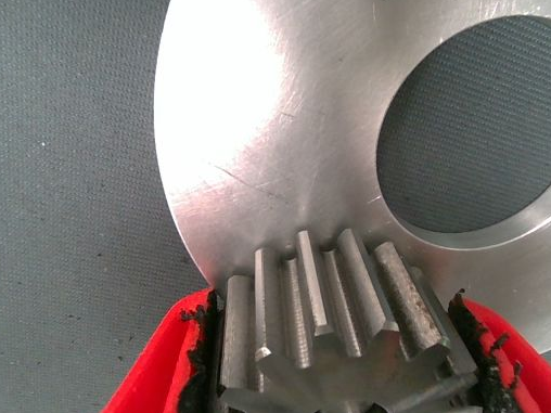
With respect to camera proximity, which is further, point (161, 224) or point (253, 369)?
point (161, 224)

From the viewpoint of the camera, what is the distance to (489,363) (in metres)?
0.072

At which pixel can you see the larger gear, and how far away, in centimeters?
[345,375], 7.0 centimeters

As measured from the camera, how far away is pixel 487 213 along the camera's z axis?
10.2 cm

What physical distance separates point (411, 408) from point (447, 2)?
0.072m

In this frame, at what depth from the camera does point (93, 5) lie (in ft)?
0.255

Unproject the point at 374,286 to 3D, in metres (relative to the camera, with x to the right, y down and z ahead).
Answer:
(0.018, 0.014, 0.075)

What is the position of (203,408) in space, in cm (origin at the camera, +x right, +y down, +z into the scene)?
(-1.2, 3.4, 7.2)

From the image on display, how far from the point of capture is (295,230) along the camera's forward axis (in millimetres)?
91

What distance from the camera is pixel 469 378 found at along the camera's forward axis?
2.78 inches

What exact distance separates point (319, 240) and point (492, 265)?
46 millimetres

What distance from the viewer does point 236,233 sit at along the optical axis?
91 millimetres

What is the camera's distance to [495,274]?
0.103 metres

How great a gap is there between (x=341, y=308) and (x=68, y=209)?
6.4 centimetres

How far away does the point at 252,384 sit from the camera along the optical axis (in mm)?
70

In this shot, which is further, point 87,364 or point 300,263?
point 87,364

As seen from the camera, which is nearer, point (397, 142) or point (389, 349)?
point (389, 349)

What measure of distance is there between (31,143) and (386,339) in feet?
0.259
